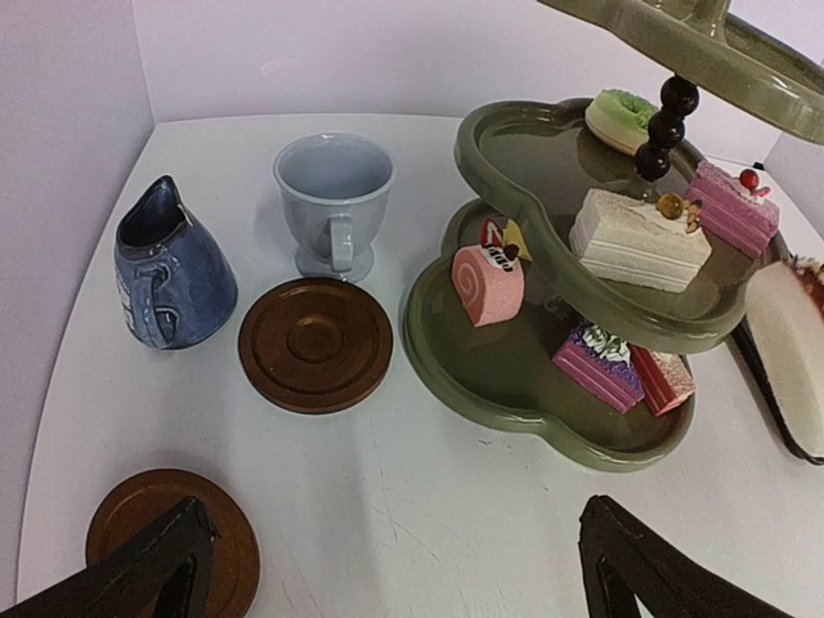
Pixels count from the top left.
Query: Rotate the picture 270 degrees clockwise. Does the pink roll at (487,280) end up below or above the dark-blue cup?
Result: above
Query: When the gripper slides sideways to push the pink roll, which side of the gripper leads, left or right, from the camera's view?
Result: right
